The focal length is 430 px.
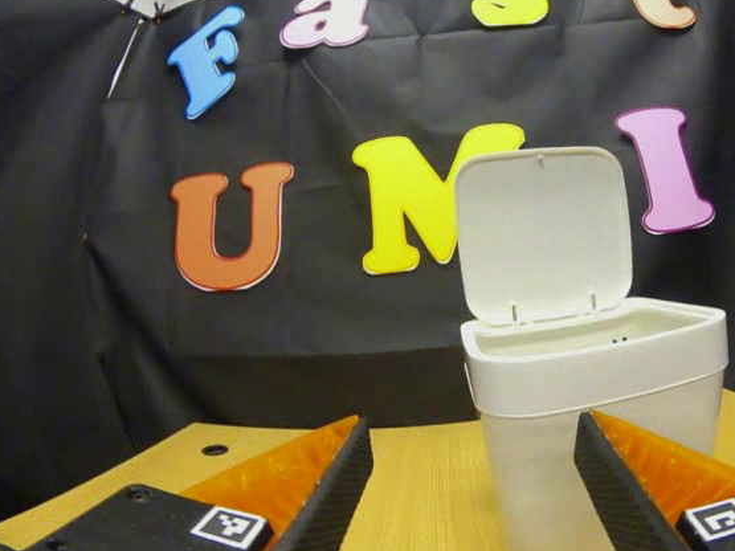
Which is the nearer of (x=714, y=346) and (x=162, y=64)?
(x=714, y=346)

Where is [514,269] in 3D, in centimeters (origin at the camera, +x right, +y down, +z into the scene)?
(14.5, -0.6, 40.0)

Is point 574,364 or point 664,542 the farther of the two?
point 574,364

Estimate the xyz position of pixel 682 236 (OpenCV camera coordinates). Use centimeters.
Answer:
(60.0, -7.9, 64.6)

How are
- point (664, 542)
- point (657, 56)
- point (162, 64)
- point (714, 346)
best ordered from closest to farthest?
point (664, 542) < point (714, 346) < point (657, 56) < point (162, 64)

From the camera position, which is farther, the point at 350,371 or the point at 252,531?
the point at 350,371

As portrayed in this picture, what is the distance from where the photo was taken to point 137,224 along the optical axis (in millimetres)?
851

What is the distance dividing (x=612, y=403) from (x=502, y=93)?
788 mm

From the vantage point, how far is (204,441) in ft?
2.35

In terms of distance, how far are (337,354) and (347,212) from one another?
1.011 ft

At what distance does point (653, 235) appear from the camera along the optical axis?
664mm

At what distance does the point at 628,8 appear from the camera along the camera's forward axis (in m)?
0.70

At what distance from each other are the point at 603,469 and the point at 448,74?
90.4cm

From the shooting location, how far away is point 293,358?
0.79 meters

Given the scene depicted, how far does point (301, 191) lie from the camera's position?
2.757 ft

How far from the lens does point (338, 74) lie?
84.5 cm

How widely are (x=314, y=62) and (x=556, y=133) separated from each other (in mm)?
575

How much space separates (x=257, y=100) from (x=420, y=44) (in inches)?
15.66

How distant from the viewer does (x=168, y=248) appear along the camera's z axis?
0.85 metres

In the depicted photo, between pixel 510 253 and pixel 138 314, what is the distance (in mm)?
793

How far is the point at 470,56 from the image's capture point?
800 mm

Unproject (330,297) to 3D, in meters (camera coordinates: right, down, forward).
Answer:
(-0.072, 0.047, 0.804)

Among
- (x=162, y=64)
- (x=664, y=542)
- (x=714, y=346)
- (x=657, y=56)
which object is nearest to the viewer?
(x=664, y=542)
